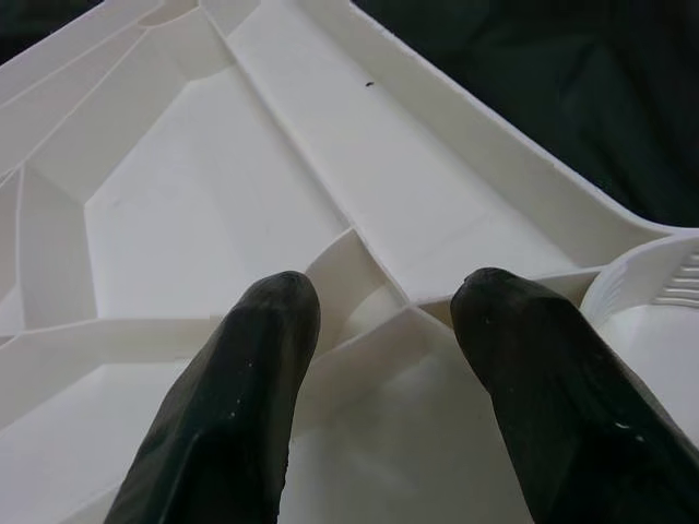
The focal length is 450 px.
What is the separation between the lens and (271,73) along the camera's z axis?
21.2 centimetres

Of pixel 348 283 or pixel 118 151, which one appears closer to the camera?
pixel 348 283

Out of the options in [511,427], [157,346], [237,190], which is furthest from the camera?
[237,190]

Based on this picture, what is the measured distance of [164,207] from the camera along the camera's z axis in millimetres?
186

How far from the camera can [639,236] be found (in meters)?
0.11

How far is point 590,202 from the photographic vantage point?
4.54 inches

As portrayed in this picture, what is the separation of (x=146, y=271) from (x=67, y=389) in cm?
4.8

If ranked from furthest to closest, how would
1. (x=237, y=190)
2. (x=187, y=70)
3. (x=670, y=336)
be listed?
1. (x=187, y=70)
2. (x=237, y=190)
3. (x=670, y=336)

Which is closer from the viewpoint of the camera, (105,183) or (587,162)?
(587,162)

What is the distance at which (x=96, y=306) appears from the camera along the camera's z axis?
162 mm

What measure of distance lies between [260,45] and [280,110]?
51mm

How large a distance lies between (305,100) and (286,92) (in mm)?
15

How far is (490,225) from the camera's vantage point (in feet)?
0.44

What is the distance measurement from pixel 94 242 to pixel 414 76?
0.15 metres

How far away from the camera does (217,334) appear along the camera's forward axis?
0.07m

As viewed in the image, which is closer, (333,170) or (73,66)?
(333,170)

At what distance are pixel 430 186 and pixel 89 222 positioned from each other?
150mm

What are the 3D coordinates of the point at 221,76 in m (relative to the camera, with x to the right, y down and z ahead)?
(-0.070, -0.095, 0.230)

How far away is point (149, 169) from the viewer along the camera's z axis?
205 mm

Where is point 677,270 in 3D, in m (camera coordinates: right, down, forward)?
(0.074, 0.002, 0.101)

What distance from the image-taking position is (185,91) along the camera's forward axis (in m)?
0.23

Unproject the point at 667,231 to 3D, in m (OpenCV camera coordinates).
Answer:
(0.072, -0.006, 0.102)

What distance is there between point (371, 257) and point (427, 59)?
0.09m
